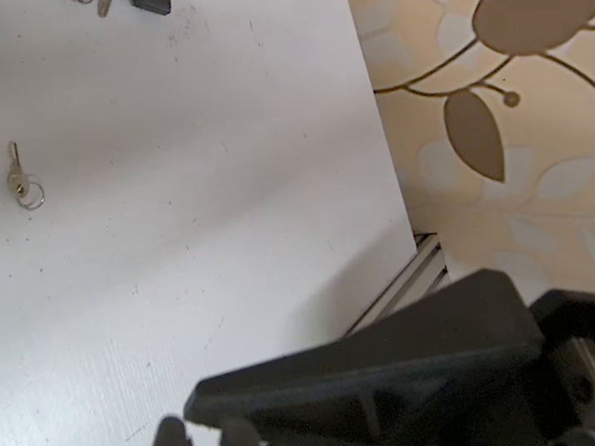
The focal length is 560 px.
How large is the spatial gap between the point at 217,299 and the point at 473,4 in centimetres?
45.1

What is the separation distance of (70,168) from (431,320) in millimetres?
258

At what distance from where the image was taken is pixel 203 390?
0.127 meters

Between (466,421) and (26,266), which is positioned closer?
(466,421)

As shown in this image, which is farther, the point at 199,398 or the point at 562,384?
the point at 562,384

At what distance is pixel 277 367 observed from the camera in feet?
0.431

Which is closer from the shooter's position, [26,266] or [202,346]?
[26,266]

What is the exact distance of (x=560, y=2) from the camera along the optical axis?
2.015 feet

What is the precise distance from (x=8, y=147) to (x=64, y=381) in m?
0.128

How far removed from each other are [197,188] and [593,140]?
45.3 cm

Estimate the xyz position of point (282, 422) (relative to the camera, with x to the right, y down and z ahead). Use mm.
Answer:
(-5, 44, 145)

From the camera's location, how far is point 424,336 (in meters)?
0.136

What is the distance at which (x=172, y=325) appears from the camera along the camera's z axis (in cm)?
38.6

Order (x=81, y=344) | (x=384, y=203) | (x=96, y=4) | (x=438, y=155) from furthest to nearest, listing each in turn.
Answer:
(x=438, y=155) → (x=384, y=203) → (x=96, y=4) → (x=81, y=344)

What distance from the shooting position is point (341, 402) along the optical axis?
0.492 feet

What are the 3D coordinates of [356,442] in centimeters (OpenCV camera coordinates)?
(1.4, 5.2, 15.9)

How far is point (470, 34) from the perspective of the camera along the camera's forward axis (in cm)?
66.6

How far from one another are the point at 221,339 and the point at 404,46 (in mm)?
445

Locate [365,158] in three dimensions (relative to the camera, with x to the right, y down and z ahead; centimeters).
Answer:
(7.0, -6.9, 63.0)

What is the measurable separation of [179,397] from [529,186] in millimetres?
487

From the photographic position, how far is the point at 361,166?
62.4 cm

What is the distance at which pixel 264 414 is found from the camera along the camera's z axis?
5.44 inches

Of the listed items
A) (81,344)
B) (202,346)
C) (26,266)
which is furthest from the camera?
(202,346)
